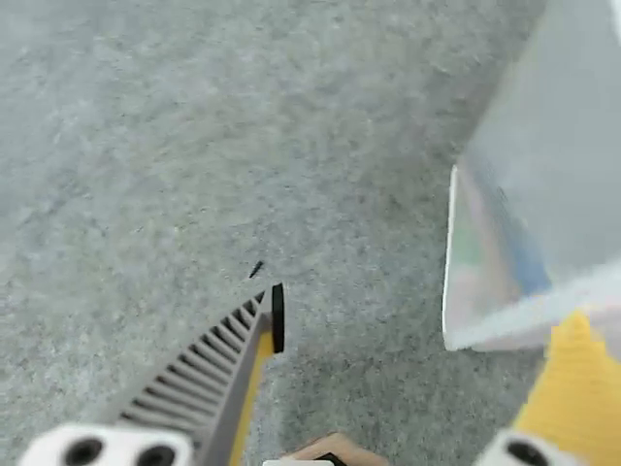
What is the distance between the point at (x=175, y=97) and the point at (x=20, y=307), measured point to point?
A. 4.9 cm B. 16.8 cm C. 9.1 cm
B.
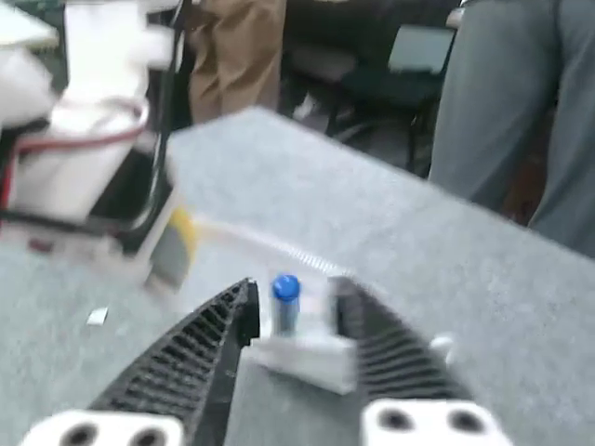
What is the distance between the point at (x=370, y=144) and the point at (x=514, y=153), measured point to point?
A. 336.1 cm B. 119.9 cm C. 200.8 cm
B.
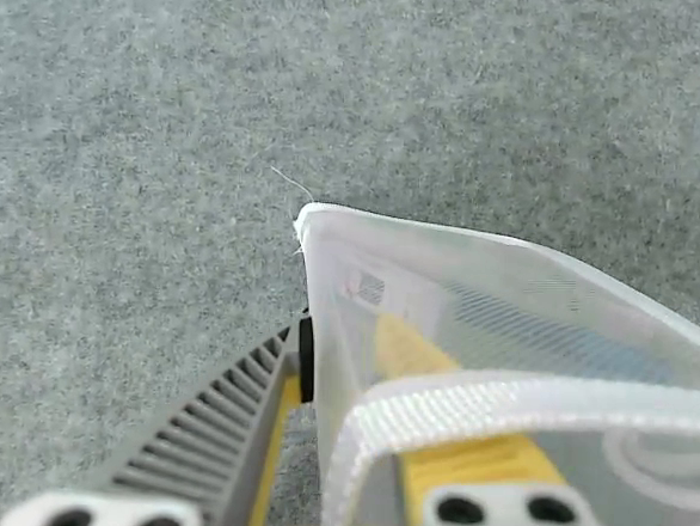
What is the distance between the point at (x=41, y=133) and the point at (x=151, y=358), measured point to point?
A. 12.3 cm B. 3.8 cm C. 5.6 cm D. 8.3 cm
A.
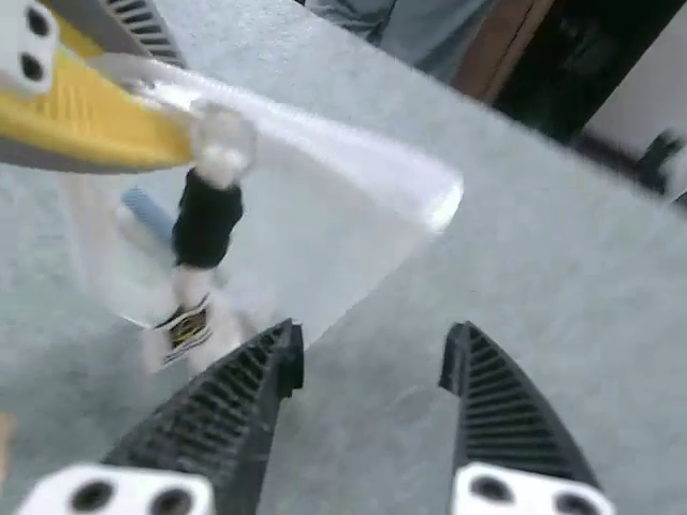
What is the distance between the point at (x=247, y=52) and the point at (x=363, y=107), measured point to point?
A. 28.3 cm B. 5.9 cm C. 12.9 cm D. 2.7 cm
C.
